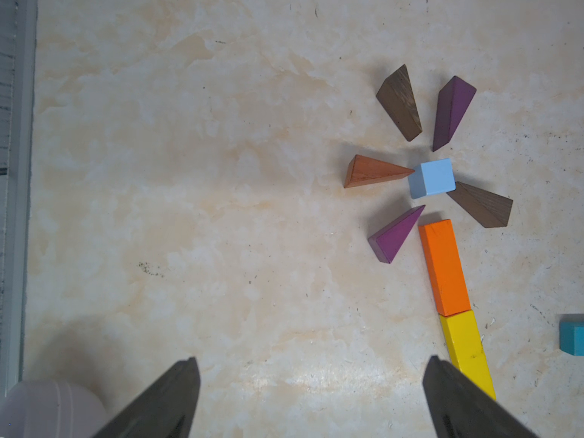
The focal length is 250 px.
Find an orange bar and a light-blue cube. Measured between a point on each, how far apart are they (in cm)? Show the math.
Orange bar: pixel (436, 234), depth ≈ 25.6 cm
Light-blue cube: pixel (433, 178), depth ≈ 24.1 cm
Gap in the image plane ≈ 5.0 cm
Depth gap = 25.6 - 24.1 = 1.5 cm
Straight-line distance = √(gap in the image plane² + depth gap²) = √(5.0² + 1.5²) = 5.2 cm
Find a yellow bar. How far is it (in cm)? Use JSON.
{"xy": [458, 325], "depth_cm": 25.4}
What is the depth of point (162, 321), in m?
0.25
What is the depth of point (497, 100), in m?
0.28
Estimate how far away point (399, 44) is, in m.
0.27
